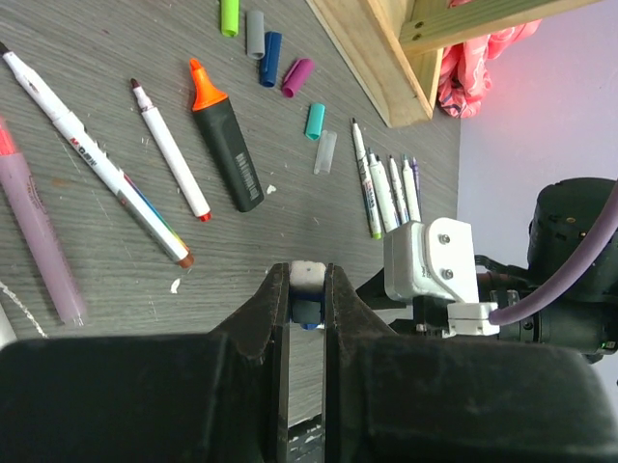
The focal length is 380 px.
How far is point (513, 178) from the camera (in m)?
0.709
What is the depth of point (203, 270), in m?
0.241
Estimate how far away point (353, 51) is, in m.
0.364
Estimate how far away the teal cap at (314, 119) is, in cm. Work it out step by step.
Real size ≈ 3.2 cm
Edge pixels: (311, 139), (318, 103)
Size in pixels = sqrt((318 - 311)^2 + (139 - 103)^2) = 37 px
Distance = focal length * real size / size in pixels = 380 * 3.2 / 37 = 32.9 cm
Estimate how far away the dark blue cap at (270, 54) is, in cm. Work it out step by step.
Real size ≈ 4.1 cm
Edge pixels: (266, 86), (274, 32)
Size in pixels = sqrt((274 - 266)^2 + (86 - 32)^2) = 55 px
Distance = focal length * real size / size in pixels = 380 * 4.1 / 55 = 28.3 cm
